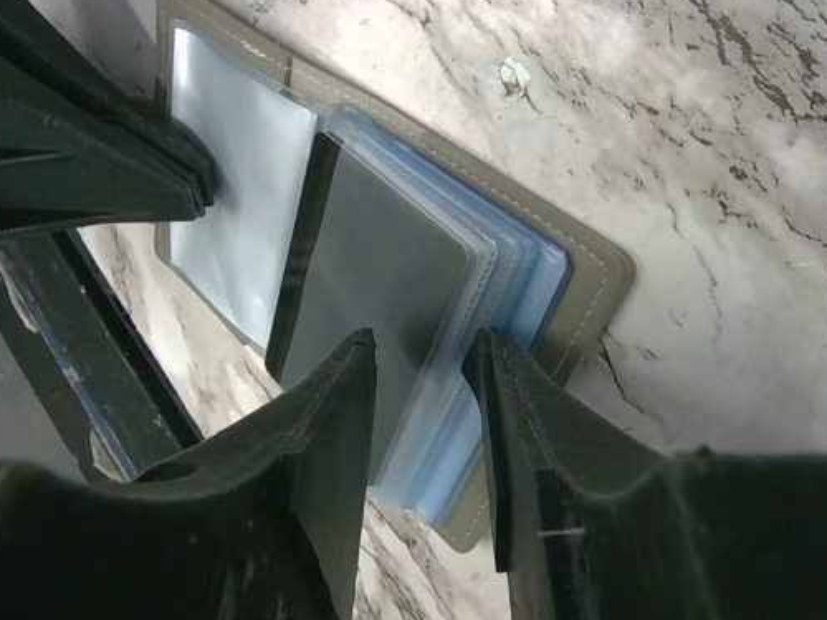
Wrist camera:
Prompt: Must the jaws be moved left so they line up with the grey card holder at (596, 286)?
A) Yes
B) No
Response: B)

